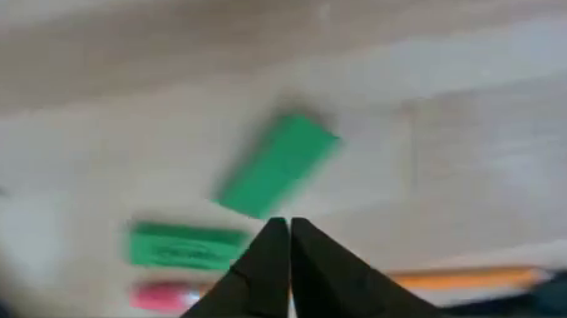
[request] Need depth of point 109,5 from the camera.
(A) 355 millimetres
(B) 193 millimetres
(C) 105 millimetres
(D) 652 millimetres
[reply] C
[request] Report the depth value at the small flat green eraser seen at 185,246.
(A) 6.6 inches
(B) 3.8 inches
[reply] A
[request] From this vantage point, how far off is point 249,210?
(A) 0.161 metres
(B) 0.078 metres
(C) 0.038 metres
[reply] A
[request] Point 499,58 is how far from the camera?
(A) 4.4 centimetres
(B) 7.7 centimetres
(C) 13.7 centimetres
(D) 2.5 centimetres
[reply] C
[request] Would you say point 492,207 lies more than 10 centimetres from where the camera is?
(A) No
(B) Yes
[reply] B
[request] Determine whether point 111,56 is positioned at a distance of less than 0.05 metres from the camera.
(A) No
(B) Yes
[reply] A
